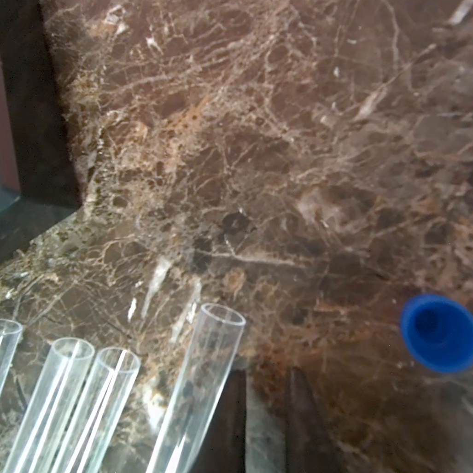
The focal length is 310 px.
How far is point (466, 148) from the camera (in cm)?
9.3
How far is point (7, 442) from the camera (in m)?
0.133
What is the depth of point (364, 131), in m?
0.104
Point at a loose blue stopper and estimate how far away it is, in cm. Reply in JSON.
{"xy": [440, 336], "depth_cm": 7.7}
